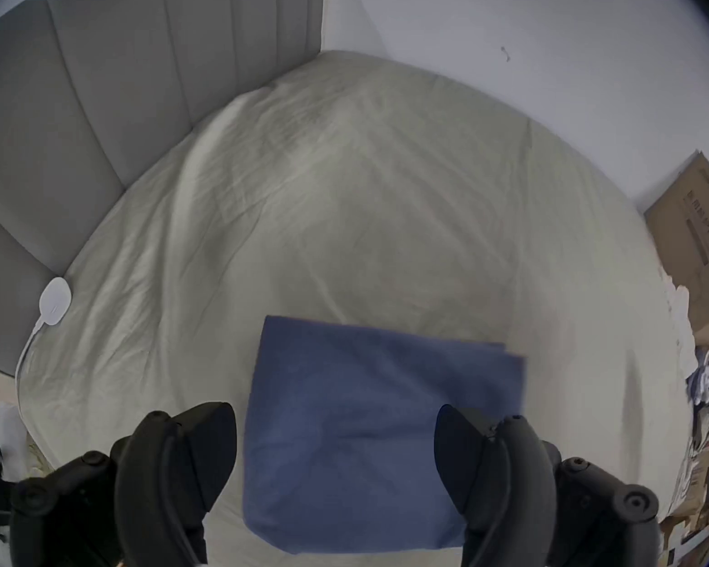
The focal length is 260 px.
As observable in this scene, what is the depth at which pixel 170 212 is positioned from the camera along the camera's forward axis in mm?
260

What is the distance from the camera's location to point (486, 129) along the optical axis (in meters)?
0.486

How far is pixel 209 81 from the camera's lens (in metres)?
0.327

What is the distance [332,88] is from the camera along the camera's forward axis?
1.522 feet

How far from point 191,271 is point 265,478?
208 mm

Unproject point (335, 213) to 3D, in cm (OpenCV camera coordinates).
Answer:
(-2.2, -8.2, 29.3)

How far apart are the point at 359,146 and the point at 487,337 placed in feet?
1.042

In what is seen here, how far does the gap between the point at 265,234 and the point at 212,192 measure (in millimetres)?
106

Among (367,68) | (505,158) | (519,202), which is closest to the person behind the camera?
(519,202)

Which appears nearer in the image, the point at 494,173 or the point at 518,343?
the point at 518,343

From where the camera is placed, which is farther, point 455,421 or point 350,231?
point 350,231

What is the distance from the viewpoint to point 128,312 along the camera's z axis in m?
0.200

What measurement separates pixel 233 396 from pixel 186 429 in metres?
0.139

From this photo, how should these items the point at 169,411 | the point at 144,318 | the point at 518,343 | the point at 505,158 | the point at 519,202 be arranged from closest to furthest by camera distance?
the point at 169,411, the point at 144,318, the point at 518,343, the point at 519,202, the point at 505,158

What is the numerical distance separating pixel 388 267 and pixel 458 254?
9.5 centimetres

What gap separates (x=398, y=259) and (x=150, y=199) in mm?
339

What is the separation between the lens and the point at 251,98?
1.350ft

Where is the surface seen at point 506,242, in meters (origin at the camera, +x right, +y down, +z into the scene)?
(0.212, -0.058, 0.321)

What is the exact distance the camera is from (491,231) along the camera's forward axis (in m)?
0.325

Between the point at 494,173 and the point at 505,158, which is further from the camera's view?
the point at 505,158

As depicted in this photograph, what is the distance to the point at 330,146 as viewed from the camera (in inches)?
13.86

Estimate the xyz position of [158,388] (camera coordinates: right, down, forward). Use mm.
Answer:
(-175, 94, 174)

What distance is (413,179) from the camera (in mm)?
342
